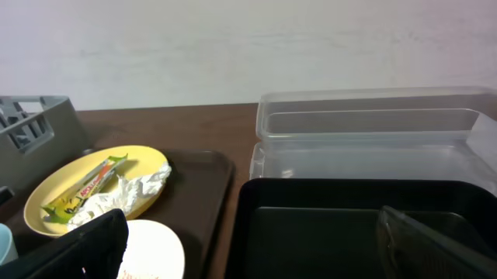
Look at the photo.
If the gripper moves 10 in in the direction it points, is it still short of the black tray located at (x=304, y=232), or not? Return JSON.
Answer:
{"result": false}
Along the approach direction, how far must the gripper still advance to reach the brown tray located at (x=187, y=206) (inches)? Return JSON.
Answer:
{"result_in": 7.6}
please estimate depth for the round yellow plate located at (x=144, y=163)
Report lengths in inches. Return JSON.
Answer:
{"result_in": 15.9}
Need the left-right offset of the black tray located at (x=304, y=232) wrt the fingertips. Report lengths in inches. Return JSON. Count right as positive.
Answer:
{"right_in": 2.6}
